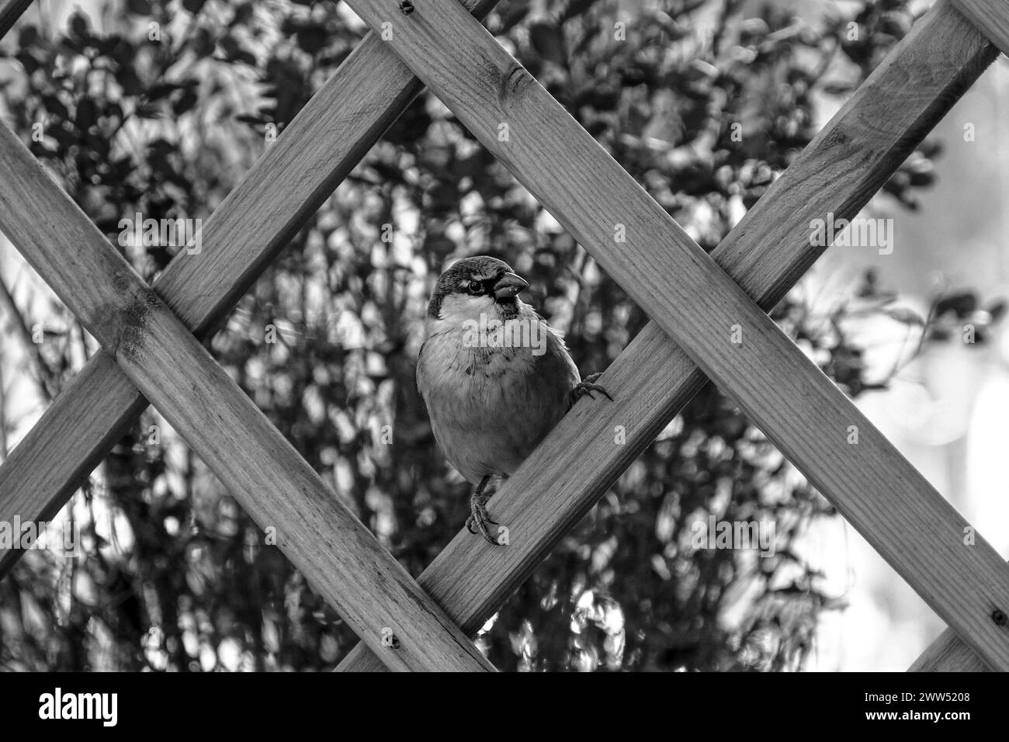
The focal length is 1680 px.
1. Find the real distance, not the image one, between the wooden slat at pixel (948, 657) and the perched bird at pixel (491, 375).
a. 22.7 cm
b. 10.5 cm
a.
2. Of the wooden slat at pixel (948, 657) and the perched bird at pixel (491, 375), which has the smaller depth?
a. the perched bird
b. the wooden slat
b.
